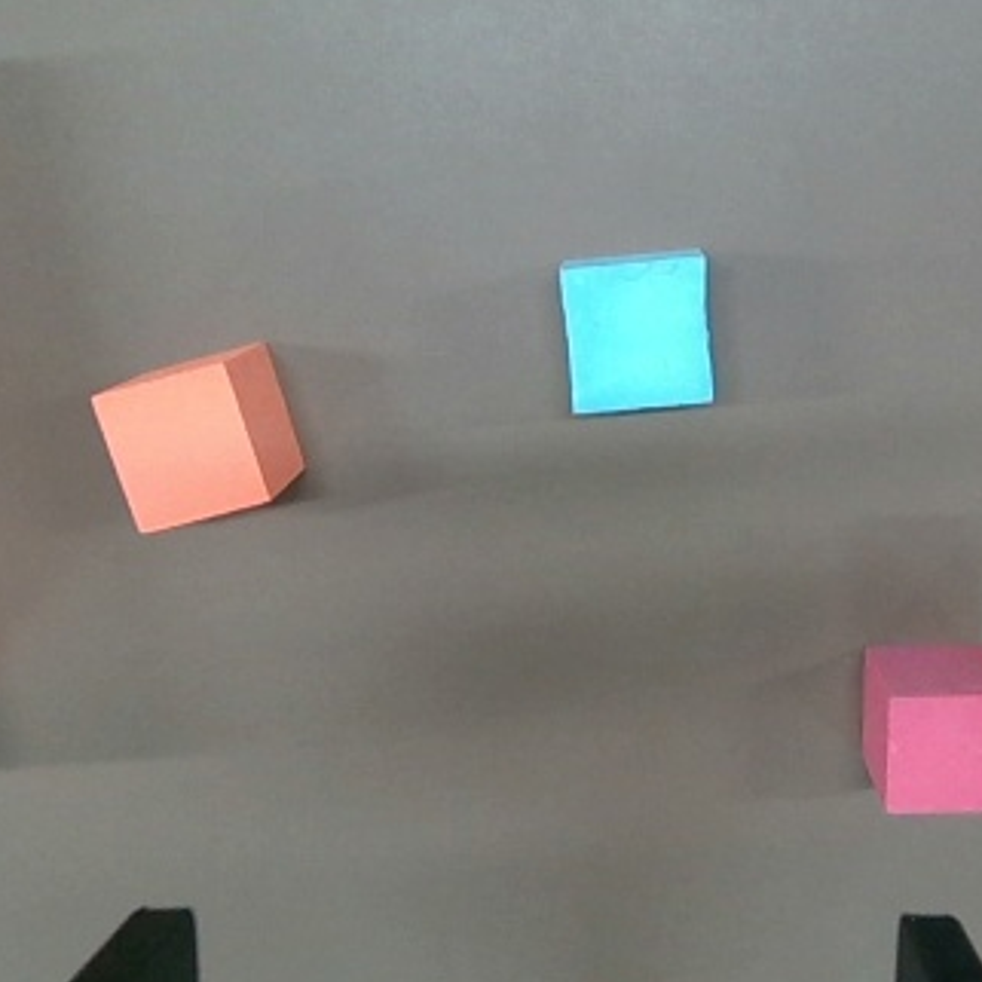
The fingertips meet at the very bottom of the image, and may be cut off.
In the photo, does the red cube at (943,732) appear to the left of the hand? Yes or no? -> No
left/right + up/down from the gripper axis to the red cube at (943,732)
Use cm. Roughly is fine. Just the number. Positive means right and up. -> [15, -8]
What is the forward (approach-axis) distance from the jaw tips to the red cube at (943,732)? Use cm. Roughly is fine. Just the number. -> 36
